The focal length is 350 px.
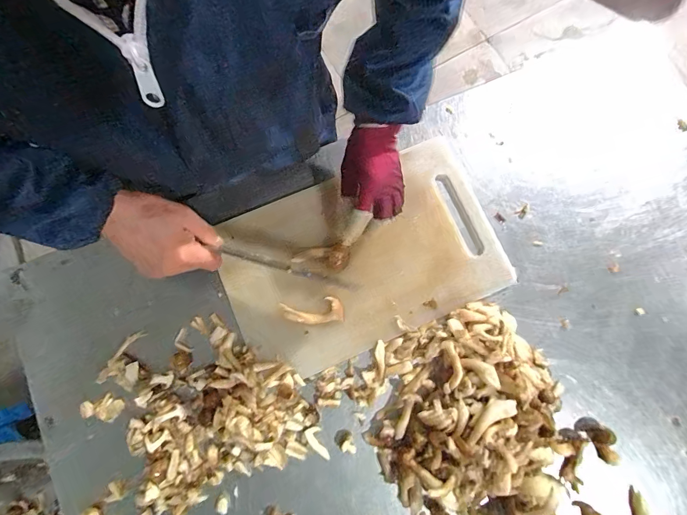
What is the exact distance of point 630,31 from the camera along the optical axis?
132.1 centimetres

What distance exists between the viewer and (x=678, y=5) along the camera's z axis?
1.441 m

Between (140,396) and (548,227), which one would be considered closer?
(140,396)

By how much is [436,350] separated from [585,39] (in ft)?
5.413

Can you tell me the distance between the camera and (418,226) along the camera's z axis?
511 mm

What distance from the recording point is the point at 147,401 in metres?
0.445

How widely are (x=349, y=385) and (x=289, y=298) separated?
0.143 metres

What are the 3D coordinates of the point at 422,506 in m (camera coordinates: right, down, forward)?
(0.100, 0.316, 0.441)

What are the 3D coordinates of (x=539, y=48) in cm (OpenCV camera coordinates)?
(76.5, -81.6, 135.8)

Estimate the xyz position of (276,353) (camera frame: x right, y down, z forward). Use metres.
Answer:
(-0.091, 0.130, 0.471)

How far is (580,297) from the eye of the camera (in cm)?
50.7

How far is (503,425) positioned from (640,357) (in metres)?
0.239

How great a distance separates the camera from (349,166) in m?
0.446

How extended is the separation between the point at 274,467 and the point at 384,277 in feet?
0.942

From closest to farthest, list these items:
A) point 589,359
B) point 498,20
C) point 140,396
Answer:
point 140,396 < point 589,359 < point 498,20

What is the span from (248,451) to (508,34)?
170.1 centimetres

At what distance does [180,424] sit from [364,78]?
0.488m

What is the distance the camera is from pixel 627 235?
0.531m

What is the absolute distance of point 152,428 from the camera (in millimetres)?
440

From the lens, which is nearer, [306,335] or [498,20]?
[306,335]

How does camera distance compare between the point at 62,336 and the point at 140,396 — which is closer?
the point at 140,396

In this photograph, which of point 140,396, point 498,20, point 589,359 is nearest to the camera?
point 140,396

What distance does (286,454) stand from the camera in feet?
1.470
